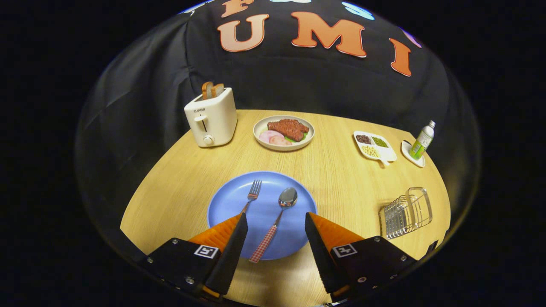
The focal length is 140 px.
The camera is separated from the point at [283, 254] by 17.2 centimeters.
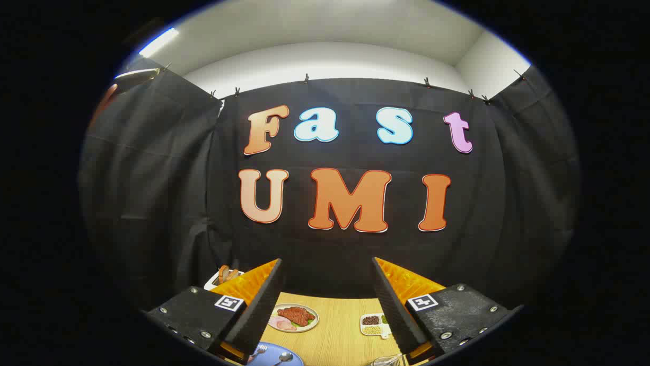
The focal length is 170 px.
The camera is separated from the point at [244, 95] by 94.8 centimeters.
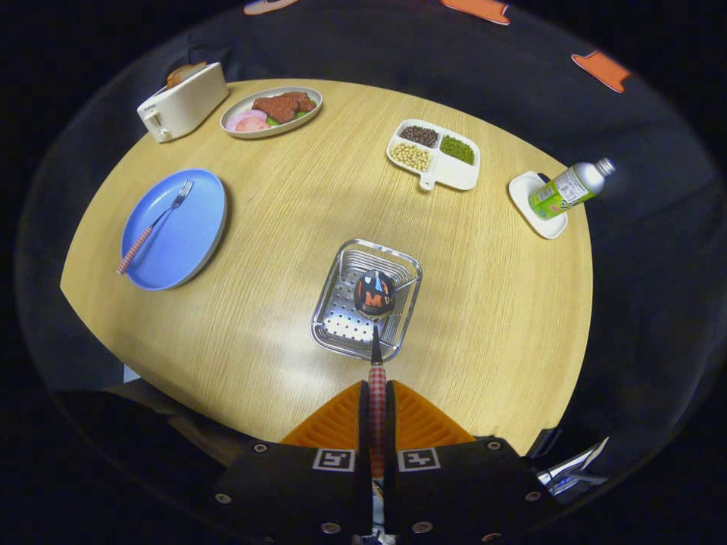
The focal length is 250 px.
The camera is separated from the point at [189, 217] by 28.5 centimeters.
